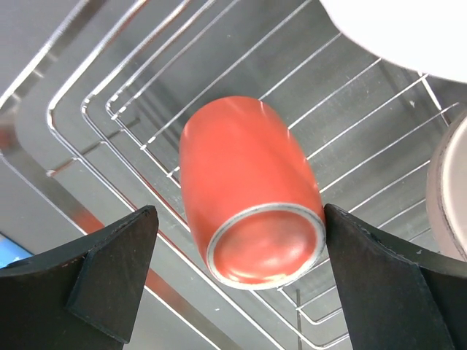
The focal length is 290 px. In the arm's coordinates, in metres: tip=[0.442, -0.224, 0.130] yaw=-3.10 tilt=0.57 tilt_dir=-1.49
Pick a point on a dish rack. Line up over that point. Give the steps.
Dish rack: pixel (367, 118)
Where the gripper would land: (238, 212)
Gap right in the image ≈ 0.102 m
Gap up in the image ≈ 0.037 m
Image right, in the arm's axes = (cos(yaw), sin(yaw)) = (cos(-3.10), sin(-3.10)) = (-0.999, -0.042)
Image up, in the arm's axes = (-sin(yaw), cos(yaw)) = (0.042, -0.999)
Move = gap right × image right + gap up × image up = 0.102 × (-0.999, -0.042) + 0.037 × (0.042, -0.999) = (-0.100, -0.041) m
New position = tip + move = (0.442, -0.224) + (-0.100, -0.041) = (0.342, -0.265) m
Length of the move = √((-0.100)² + (-0.041)²) = 0.108 m
Lined up to begin with (within 0.02 m)? 0.108 ≥ 0.02, so no
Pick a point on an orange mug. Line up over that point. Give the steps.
Orange mug: pixel (252, 200)
Where the gripper would land: (238, 212)
Gap right in the image ≈ 0.007 m
Gap up in the image ≈ 0.018 m
Image right, in the arm's axes = (cos(yaw), sin(yaw)) = (cos(-3.10), sin(-3.10)) = (-0.999, -0.042)
Image up, in the arm's axes = (-sin(yaw), cos(yaw)) = (0.042, -0.999)
Move = gap right × image right + gap up × image up = 0.007 × (-0.999, -0.042) + 0.018 × (0.042, -0.999) = (-0.006, -0.018) m
New position = tip + move = (0.442, -0.224) + (-0.006, -0.018) = (0.436, -0.242) m
Length of the move = √((-0.006)² + (-0.018)²) = 0.019 m
Lined up to begin with (within 0.02 m)? 0.019 < 0.02, so yes
